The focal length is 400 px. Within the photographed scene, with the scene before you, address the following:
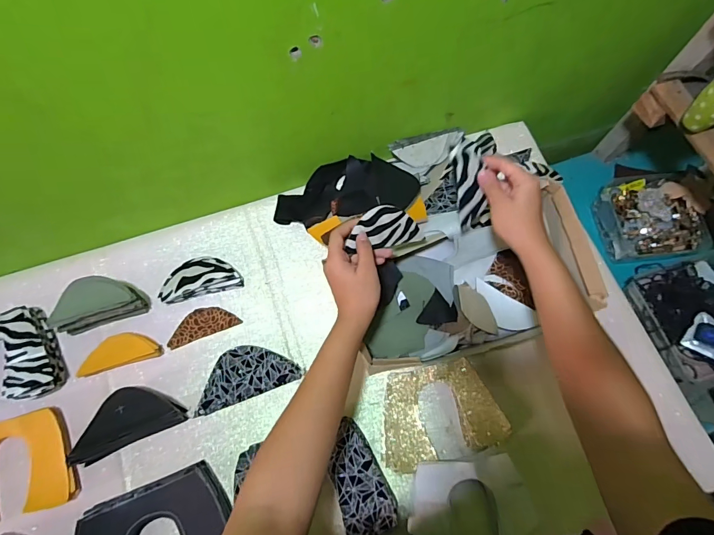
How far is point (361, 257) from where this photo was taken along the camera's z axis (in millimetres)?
463

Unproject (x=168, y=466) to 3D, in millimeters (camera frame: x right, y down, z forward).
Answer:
(-259, 273, 546)

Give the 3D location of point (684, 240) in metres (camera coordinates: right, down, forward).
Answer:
(0.593, -0.048, 0.720)

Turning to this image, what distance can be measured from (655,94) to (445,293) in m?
0.46

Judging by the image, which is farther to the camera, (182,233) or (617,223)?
(617,223)

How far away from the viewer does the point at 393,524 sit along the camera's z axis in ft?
1.64

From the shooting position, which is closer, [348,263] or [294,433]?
[294,433]

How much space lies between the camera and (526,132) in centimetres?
72.6

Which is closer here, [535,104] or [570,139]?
[535,104]

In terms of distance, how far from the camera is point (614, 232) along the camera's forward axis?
75.5 cm

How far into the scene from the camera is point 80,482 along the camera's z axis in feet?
1.76

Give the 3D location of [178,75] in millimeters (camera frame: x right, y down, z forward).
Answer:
(-179, -193, 400)

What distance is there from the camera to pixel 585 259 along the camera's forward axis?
0.53 meters

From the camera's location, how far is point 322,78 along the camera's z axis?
48.6cm

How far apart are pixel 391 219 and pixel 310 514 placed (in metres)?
0.32

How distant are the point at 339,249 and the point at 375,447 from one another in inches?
11.46

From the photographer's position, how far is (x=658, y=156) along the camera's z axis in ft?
2.92

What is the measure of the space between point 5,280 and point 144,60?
465mm

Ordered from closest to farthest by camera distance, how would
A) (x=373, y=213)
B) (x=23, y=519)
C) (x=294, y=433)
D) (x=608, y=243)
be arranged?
1. (x=294, y=433)
2. (x=373, y=213)
3. (x=23, y=519)
4. (x=608, y=243)

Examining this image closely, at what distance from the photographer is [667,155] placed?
876 millimetres

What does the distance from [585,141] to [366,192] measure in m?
0.65

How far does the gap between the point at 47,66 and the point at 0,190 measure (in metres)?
0.20

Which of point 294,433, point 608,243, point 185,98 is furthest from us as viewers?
point 608,243
